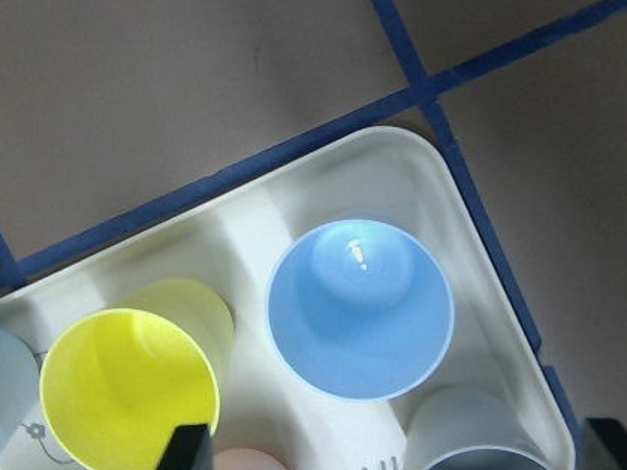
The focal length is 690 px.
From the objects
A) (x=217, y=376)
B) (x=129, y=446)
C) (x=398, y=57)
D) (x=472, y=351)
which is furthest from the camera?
(x=472, y=351)

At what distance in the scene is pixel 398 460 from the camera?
1.239ft

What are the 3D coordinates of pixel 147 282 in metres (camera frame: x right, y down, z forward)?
(-0.087, 0.025, 0.372)

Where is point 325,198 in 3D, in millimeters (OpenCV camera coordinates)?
(6, -19, 355)

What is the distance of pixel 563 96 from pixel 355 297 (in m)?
0.15

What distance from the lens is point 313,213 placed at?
1.173 ft

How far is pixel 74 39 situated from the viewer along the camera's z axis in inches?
13.87

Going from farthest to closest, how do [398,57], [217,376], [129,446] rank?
1. [398,57]
2. [129,446]
3. [217,376]

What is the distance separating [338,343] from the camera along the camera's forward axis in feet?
1.08

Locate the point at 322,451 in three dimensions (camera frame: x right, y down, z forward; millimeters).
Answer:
(5, 116, 380)

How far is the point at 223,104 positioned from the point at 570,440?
0.25 meters

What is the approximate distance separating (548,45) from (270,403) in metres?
0.23

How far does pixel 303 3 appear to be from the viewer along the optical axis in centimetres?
34.0

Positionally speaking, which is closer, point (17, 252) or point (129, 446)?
point (129, 446)

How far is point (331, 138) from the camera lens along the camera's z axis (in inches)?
13.86

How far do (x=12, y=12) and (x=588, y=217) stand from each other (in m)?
0.31

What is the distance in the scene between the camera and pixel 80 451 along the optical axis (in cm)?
30.2

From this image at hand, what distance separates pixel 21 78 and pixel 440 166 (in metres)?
0.22

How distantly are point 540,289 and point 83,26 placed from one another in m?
0.27

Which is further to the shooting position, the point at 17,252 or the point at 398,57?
the point at 17,252

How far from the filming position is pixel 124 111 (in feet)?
1.17

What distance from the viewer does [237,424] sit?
0.38m
